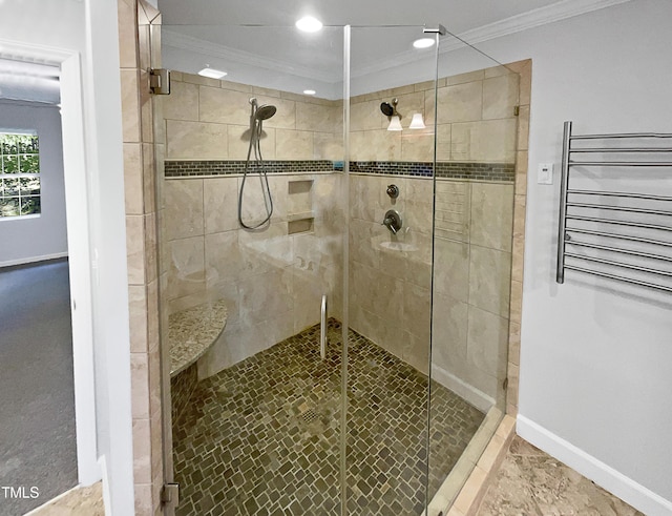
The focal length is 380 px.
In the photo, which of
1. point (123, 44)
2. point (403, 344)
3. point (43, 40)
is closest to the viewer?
point (123, 44)

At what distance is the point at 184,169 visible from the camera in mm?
1565

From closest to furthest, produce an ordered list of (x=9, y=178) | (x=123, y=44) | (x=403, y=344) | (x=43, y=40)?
(x=123, y=44)
(x=43, y=40)
(x=403, y=344)
(x=9, y=178)

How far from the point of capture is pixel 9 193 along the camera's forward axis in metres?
5.79

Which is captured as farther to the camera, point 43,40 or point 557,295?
point 557,295

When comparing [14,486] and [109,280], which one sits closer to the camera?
[109,280]

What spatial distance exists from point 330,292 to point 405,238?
26.0 inches

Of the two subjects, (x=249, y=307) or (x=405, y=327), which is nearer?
(x=249, y=307)

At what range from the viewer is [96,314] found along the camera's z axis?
1.73 m

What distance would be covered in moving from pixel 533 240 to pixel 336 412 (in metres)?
1.38

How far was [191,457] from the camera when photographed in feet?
5.06

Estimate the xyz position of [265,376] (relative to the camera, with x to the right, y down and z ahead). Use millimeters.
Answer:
(-319, 534, 1696)

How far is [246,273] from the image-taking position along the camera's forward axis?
1738 mm

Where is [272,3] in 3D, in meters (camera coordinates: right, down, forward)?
(-0.29, -1.15, 1.71)

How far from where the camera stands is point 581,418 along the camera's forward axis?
1951 millimetres

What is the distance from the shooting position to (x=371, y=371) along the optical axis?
192 centimetres

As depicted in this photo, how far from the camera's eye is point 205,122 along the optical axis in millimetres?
1574

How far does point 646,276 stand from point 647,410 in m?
0.61

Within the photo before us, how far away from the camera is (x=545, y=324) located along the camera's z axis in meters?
2.05

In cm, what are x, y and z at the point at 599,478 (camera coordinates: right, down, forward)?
(132, 111, 189)

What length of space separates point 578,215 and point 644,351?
0.68m

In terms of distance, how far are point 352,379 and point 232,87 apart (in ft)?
4.70

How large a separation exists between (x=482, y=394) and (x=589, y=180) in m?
1.29
